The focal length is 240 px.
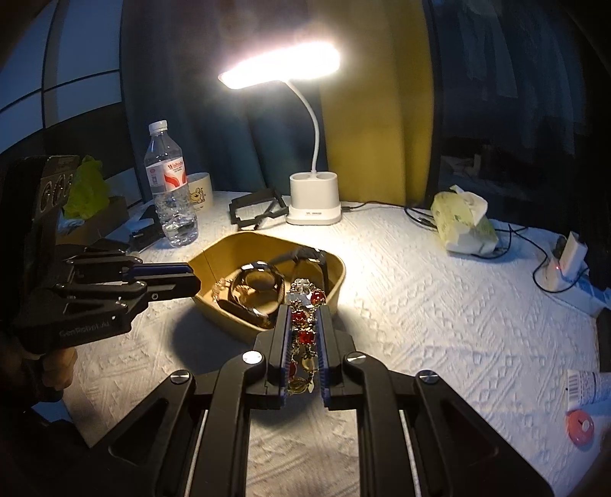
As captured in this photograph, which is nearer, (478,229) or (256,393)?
(256,393)

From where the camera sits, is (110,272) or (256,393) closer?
(256,393)

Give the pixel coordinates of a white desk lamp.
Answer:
(314, 199)

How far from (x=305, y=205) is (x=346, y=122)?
0.590ft

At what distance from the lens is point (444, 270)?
27.4cm

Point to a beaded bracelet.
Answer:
[304, 329]

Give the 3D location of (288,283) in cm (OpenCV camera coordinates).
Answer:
(-1.7, 3.6, 27.6)

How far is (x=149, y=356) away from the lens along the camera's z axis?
19.4cm

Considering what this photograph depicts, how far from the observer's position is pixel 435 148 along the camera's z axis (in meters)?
0.36

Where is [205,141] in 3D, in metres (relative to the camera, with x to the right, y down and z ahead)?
(-0.265, -0.302, 0.545)

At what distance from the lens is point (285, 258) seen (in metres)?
0.21

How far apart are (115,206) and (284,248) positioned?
52.7 centimetres

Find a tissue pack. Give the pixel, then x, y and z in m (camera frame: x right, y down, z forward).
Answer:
(464,224), at (0.227, -0.041, 0.272)

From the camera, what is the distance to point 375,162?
0.41 metres

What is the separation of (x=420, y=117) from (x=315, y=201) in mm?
254

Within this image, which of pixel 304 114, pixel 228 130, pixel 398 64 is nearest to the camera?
pixel 398 64

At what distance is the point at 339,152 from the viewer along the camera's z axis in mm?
436

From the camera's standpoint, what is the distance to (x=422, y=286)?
0.26 metres

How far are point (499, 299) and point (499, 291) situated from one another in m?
0.02

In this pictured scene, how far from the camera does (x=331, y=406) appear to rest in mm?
67
